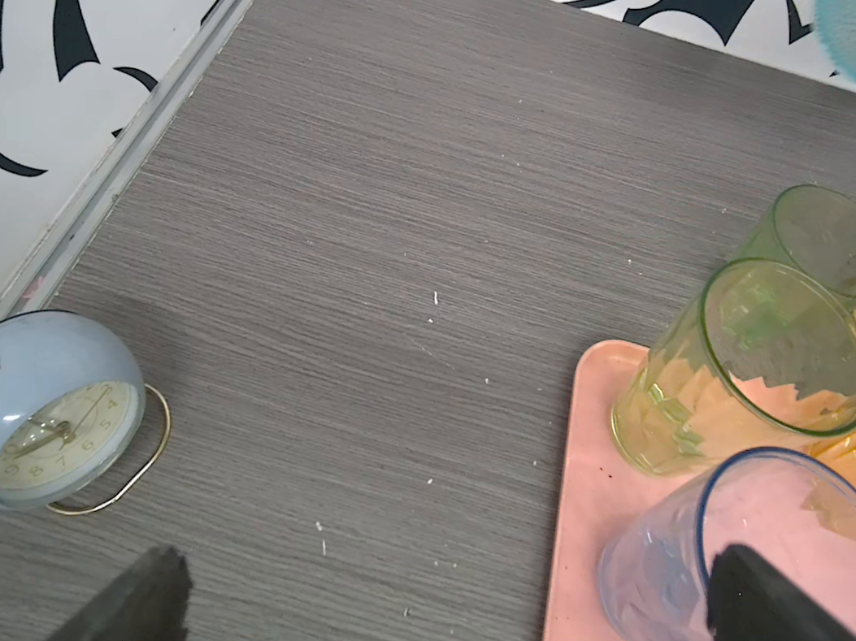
camera-to-pale blue clock @ (40, 410) distance = 24.9 cm.
lateral correction for the pale blue clock @ (40, 410) = Left.
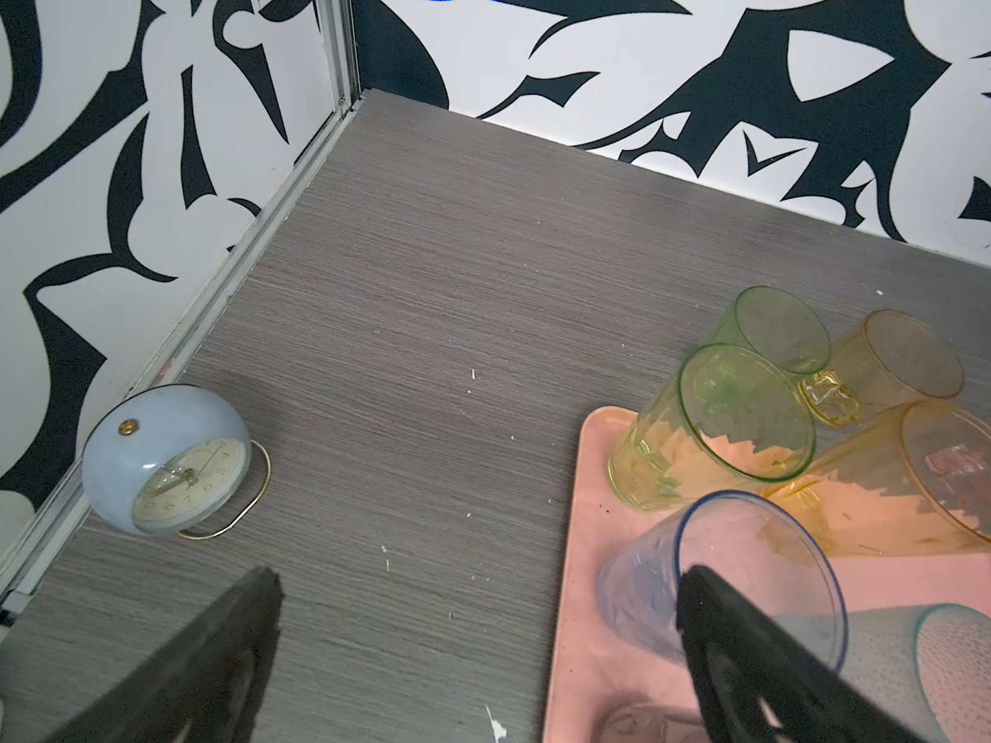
camera-to-pale blue alarm clock @ (174, 464) distance = 25.5 cm.
lateral correction for the pale blue alarm clock @ (174, 464) = Left.
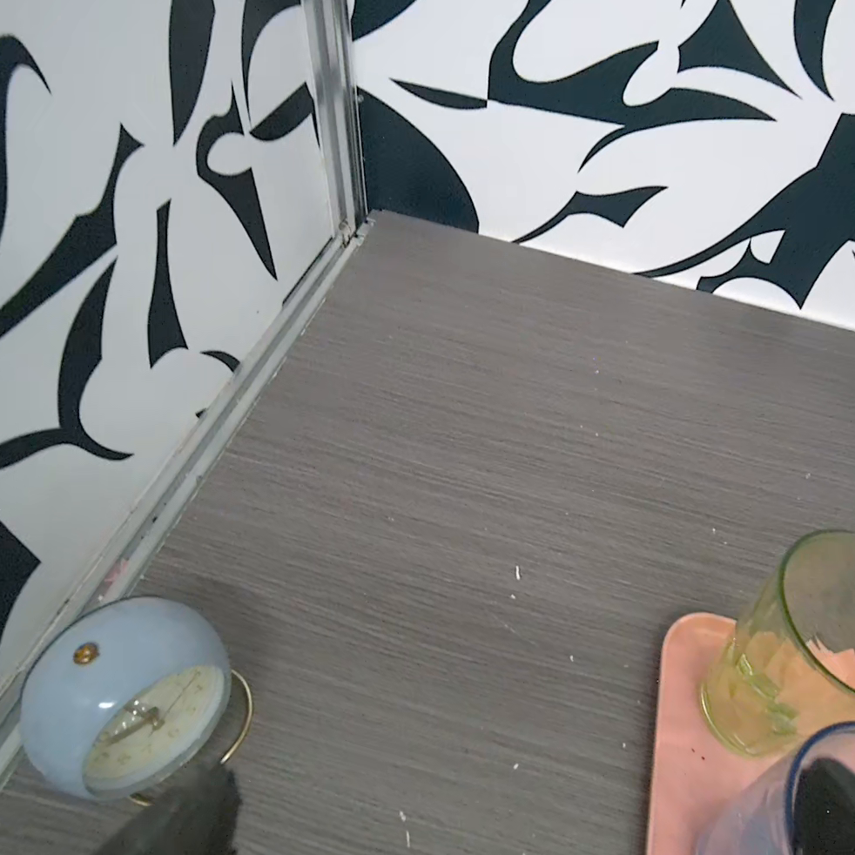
camera-to-light blue alarm clock @ (124, 696) distance = 26.8 cm.
lateral correction for the light blue alarm clock @ (124, 696) = Left.
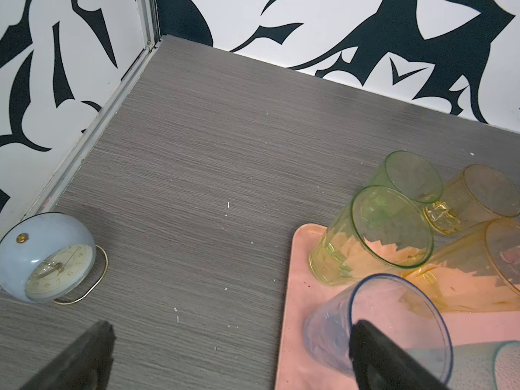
camera-to-round blue clock @ (46, 257) distance = 24.5 cm.
lateral correction for the round blue clock @ (46, 257) = Left.
